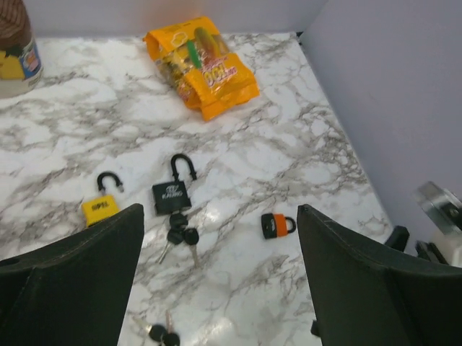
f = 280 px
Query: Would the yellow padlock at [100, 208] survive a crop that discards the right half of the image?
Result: yes
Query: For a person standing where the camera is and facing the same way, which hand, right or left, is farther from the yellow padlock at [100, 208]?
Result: right
